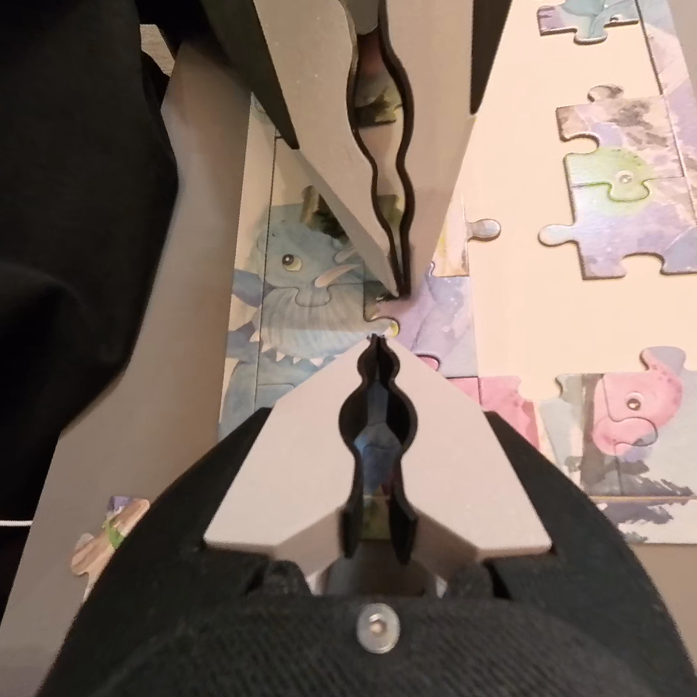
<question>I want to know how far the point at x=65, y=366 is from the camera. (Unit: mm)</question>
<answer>168</answer>
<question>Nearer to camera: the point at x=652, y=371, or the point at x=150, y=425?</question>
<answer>point at x=652, y=371</answer>
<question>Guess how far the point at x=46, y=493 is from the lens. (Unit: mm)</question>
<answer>169</answer>
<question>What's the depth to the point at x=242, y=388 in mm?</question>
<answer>166</answer>
